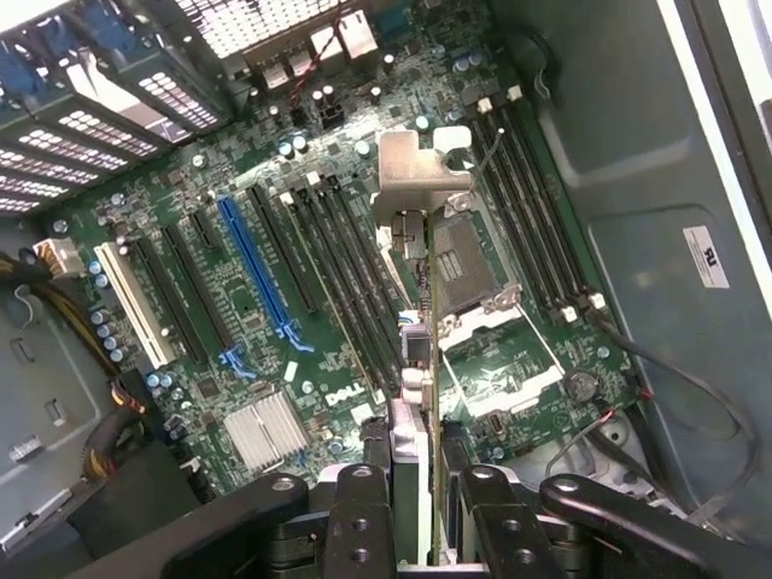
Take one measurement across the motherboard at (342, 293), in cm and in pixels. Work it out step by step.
Physical size ≈ 30.8 cm
Edge pixels: (149, 390), (561, 184)
Size in pixels = √((561 - 149)² + (390 - 184)²) = 461 px
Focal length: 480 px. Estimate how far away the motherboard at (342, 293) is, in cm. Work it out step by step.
Distance from the camera = focal length × physical size / size in pixels = 480 × 30.8 / 461 = 32.1 cm
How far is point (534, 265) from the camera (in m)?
0.32
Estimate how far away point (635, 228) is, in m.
0.26
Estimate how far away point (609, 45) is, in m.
0.21
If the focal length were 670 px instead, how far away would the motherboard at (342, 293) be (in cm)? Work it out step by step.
Distance from the camera = focal length × physical size / size in pixels = 670 × 30.8 / 461 = 44.8 cm
